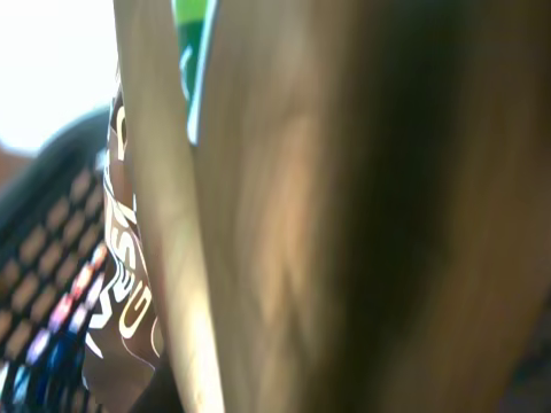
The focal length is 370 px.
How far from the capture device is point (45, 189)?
1.110ft

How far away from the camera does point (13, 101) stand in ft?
2.67

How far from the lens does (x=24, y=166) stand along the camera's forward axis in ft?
1.08

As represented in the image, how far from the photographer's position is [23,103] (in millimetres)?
801

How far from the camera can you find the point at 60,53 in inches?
26.95

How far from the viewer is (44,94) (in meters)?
0.76

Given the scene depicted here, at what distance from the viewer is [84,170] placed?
1.209ft

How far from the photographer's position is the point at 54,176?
34.4cm

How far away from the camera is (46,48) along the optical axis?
69.6 cm
